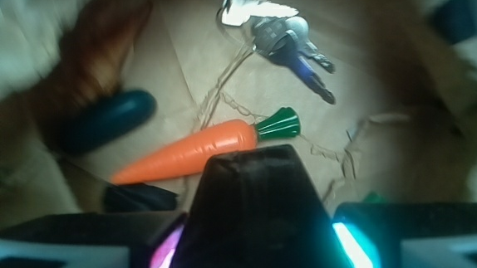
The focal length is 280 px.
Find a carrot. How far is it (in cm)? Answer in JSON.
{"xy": [195, 152], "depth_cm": 17.7}
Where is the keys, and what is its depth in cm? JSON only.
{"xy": [274, 33], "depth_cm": 19.5}
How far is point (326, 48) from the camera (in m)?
0.197
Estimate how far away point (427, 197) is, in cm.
19.1
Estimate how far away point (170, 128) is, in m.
0.199
